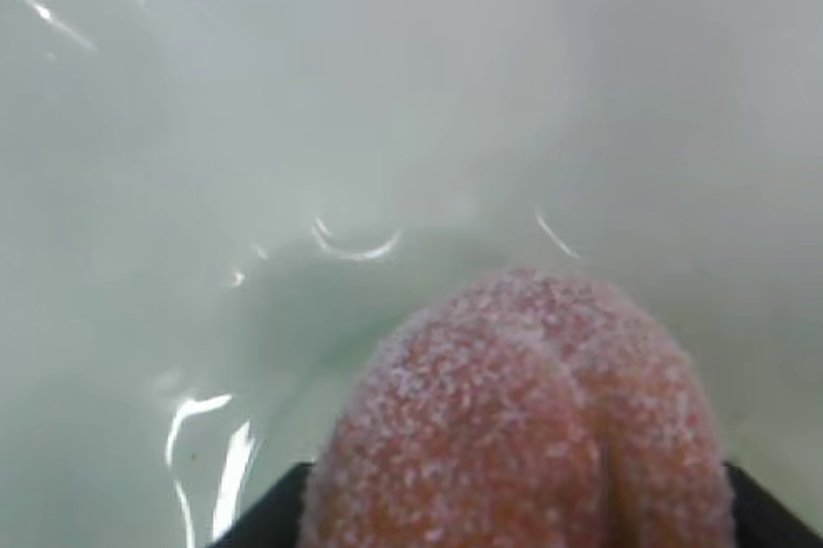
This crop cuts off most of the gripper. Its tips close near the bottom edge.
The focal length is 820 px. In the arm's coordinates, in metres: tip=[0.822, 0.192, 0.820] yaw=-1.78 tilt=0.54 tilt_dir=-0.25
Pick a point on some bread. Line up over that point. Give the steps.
Bread: pixel (515, 517)
Going straight down, the gripper lands at: (515, 521)
Error right in the picture ≈ -0.002 m
Error up in the picture ≈ 0.004 m
Picture right, in the arm's axes = (cos(yaw), sin(yaw)) = (cos(-1.78), sin(-1.78)) = (-0.208, -0.978)
Picture up, in the arm's axes = (-sin(yaw), cos(yaw)) = (0.978, -0.208)
Move = error right · picture right + error up · picture up = -0.002 · (-0.208, -0.978) + 0.004 · (0.978, -0.208) = (0.004, 0.001) m
New position = tip + move = (0.822, 0.192) + (0.004, 0.001) = (0.826, 0.193) m
Distance to move = √(0.004² + 0.001²) = 0.004 m
Already lined up (within 0.02 m)? 0.004 < 0.02, so yes
